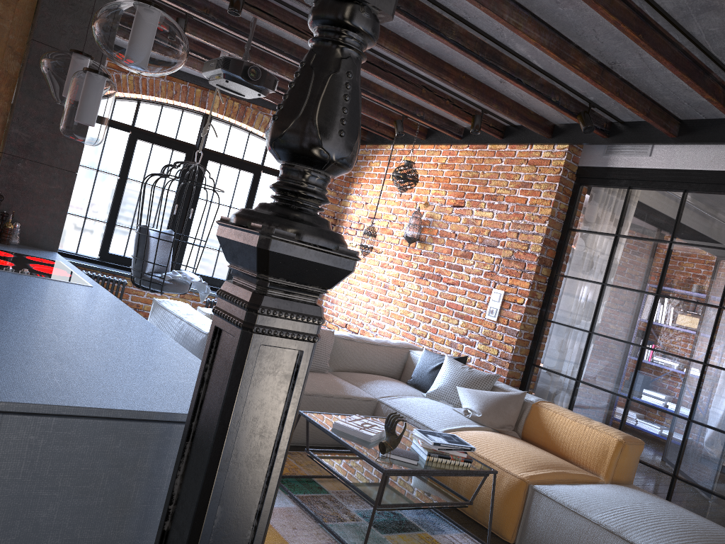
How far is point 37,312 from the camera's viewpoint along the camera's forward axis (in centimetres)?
198

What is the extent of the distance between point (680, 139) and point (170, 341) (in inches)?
144

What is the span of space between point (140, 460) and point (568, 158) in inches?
174

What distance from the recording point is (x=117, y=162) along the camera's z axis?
1628 inches

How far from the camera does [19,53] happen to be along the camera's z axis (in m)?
3.71

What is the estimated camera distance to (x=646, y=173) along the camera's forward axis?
4.57 m

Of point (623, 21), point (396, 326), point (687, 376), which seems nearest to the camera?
point (623, 21)

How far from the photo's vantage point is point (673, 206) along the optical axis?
4392mm

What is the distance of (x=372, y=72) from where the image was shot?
4.56m

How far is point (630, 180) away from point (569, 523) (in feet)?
8.78

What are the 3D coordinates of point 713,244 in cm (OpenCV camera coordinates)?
(231, -21, 413)

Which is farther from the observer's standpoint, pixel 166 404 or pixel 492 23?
pixel 492 23

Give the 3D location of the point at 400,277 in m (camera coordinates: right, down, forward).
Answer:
(0.38, 0.01, 6.23)

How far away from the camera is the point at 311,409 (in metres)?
4.06

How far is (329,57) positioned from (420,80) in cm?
394

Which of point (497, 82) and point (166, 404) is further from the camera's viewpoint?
point (497, 82)

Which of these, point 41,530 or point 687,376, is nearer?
point 41,530

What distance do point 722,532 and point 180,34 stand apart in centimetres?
350

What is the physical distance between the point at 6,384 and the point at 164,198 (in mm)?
43673

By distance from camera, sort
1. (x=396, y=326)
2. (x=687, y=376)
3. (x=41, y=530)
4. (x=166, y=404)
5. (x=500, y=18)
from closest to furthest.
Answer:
1. (x=41, y=530)
2. (x=166, y=404)
3. (x=500, y=18)
4. (x=687, y=376)
5. (x=396, y=326)

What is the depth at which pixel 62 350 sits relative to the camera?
1602mm

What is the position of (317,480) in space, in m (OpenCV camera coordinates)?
(-0.25, 1.15, 3.53)

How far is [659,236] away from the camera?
4.43 metres
